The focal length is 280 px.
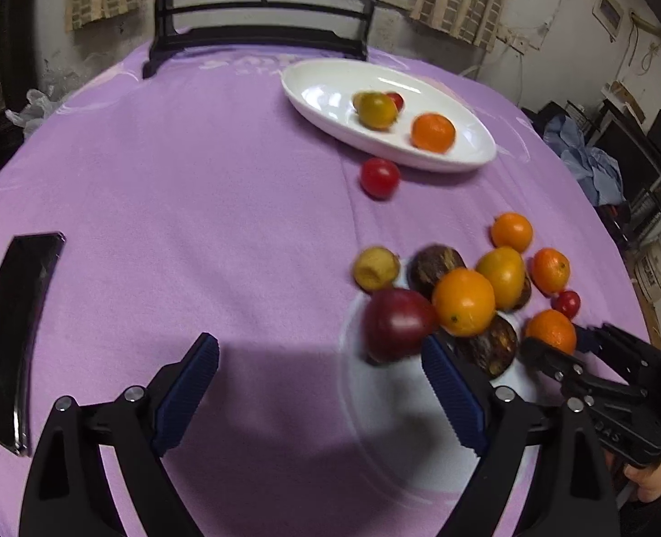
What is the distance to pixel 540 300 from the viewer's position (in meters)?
0.192

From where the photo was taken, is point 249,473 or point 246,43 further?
point 246,43

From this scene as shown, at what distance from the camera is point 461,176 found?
10.16 inches

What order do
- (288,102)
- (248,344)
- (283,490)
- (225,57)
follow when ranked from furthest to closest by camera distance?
1. (225,57)
2. (288,102)
3. (248,344)
4. (283,490)

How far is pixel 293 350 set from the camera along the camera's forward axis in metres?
0.136

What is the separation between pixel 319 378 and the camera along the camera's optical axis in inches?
5.15

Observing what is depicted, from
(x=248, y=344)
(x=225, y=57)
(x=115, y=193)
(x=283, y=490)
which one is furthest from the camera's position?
(x=225, y=57)

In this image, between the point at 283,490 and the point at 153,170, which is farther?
the point at 153,170

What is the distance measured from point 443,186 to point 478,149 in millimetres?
92

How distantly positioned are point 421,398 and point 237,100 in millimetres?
317

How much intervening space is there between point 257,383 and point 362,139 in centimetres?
18.5

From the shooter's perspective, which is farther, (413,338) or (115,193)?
(115,193)

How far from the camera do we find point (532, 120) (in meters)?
0.877

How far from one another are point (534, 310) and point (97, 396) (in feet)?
0.998

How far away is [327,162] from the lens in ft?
0.719

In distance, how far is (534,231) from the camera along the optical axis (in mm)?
243

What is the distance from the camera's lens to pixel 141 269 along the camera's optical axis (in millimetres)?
137

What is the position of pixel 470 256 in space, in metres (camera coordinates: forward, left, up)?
(0.198, -0.109, 0.009)

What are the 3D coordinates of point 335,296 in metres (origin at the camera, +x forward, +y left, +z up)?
(0.157, -0.003, -0.016)

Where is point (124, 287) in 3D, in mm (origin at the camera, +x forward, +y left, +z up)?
(129, 119, -11)

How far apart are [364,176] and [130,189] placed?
177mm

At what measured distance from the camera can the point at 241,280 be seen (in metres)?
0.150

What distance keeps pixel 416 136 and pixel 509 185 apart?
0.145 metres
